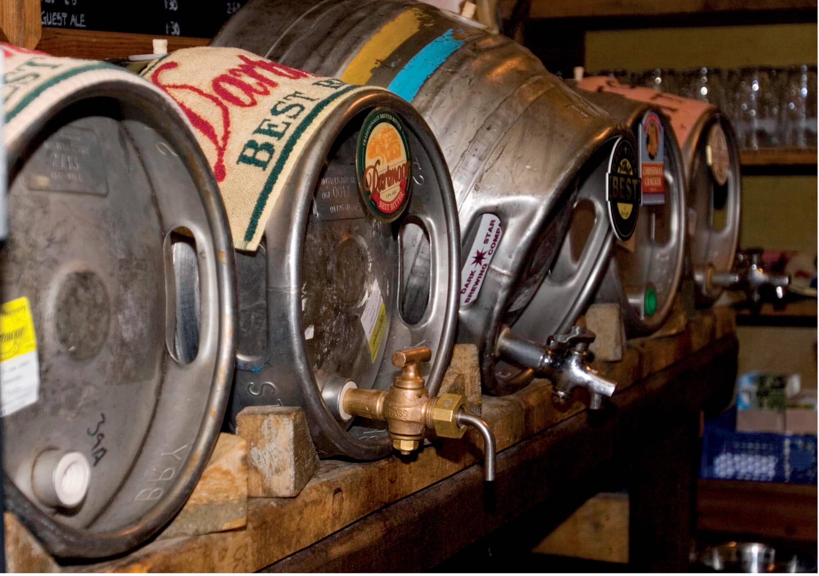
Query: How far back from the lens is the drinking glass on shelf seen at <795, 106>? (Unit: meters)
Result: The drinking glass on shelf seen at <795, 106> sits about 3.174 meters away.
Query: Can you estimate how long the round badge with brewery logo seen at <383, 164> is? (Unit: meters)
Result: Best guess, 0.108 meters.
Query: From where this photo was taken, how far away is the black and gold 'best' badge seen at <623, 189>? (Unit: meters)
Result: The depth is 1.917 meters.
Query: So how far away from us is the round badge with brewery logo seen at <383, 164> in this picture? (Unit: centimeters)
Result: Around 151.4 centimeters.
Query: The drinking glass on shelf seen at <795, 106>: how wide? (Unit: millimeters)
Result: It's about 71 millimeters across.
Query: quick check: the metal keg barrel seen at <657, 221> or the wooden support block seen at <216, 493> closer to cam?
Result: It's the wooden support block.
